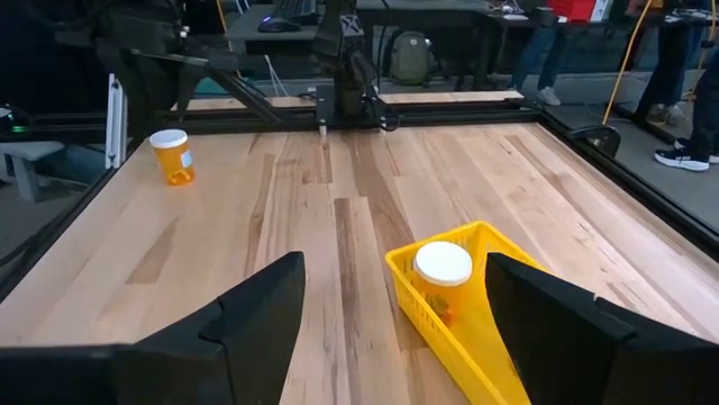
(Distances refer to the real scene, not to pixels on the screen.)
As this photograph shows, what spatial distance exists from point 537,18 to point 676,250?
6.810 ft

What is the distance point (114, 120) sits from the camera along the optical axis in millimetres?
559

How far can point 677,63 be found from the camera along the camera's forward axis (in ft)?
7.921

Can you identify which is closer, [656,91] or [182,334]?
[182,334]

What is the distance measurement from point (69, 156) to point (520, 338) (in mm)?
1408

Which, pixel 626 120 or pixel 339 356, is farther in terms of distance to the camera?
pixel 626 120

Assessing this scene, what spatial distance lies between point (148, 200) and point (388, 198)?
31.5 centimetres

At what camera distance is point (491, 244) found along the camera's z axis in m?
0.344

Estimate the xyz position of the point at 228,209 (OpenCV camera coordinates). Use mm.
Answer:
(-174, 7, 461)

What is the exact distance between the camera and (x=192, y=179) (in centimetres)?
51.6

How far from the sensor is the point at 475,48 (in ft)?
9.245

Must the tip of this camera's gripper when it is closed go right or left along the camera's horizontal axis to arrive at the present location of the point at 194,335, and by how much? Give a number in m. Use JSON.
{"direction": "left", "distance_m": 0.039}

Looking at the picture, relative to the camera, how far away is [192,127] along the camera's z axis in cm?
64.5

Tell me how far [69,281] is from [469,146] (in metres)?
0.566

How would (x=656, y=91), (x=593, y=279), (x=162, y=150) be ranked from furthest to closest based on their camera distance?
(x=656, y=91)
(x=162, y=150)
(x=593, y=279)

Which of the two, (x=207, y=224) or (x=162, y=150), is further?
(x=162, y=150)

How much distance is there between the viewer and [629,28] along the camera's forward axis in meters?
2.129

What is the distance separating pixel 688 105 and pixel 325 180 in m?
3.353

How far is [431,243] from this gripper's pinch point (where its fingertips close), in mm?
204

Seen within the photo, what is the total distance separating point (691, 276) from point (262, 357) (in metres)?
0.471

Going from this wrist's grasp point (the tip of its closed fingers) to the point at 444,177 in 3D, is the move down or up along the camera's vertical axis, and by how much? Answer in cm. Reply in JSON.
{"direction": "up", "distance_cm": 5.8}

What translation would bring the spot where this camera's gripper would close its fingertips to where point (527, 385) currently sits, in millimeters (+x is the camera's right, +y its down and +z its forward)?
(27, 24, -24)

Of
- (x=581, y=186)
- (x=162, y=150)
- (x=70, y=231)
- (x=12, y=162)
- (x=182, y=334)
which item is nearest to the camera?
(x=182, y=334)

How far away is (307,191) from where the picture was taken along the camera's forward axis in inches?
19.62

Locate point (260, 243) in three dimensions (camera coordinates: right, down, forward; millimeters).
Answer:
(-119, 44, 410)

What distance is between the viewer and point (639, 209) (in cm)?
47.0

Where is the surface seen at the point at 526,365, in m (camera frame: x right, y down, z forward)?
(0.038, 0.038, 0.085)
